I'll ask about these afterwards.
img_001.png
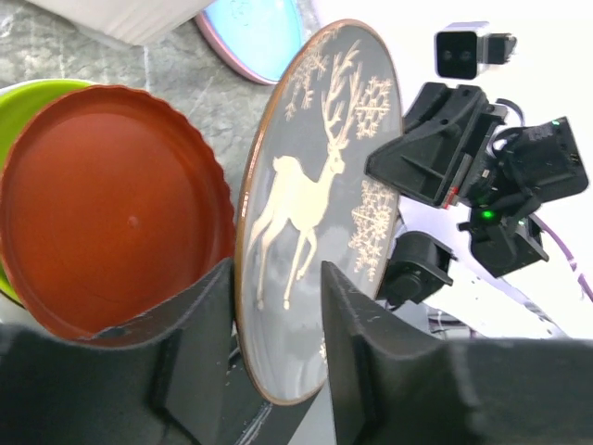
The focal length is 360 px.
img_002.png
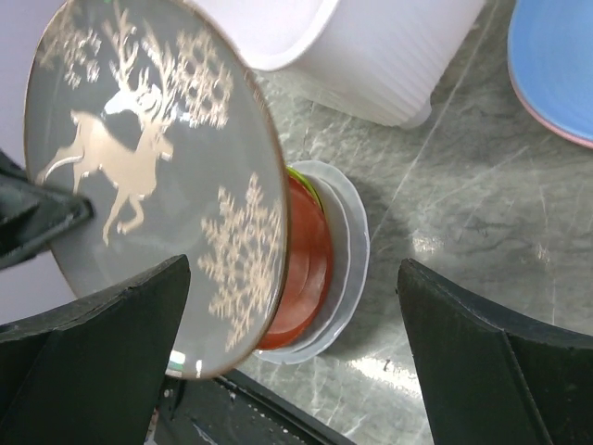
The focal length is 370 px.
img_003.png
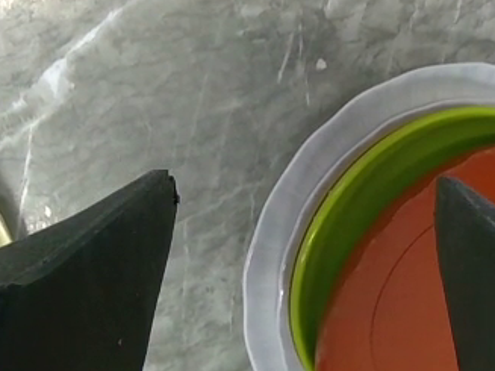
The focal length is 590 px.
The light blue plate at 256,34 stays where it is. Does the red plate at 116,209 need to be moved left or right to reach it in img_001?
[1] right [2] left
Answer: [1] right
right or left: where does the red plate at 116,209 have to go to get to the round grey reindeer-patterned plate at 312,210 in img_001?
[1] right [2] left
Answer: [1] right
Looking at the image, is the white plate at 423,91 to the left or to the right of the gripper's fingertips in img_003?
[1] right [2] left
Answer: [1] right
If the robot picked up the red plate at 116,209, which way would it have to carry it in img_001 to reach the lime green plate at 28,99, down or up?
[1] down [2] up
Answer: [2] up
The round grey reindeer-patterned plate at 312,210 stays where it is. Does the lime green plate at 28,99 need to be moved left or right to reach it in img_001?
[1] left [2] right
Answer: [2] right
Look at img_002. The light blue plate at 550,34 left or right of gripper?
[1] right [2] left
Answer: [1] right
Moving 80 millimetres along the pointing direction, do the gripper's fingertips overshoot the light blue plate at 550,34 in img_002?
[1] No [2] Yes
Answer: [1] No
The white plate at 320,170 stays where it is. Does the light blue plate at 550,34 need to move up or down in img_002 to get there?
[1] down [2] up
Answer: [1] down
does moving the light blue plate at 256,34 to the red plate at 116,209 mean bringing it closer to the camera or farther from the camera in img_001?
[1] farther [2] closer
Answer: [2] closer
